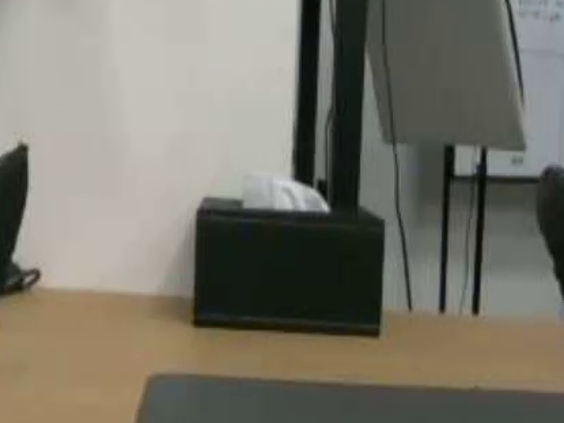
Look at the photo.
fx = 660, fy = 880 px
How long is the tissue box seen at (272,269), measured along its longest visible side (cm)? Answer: About 19.7 centimetres.
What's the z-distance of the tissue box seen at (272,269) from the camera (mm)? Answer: Roughly 700 millimetres.
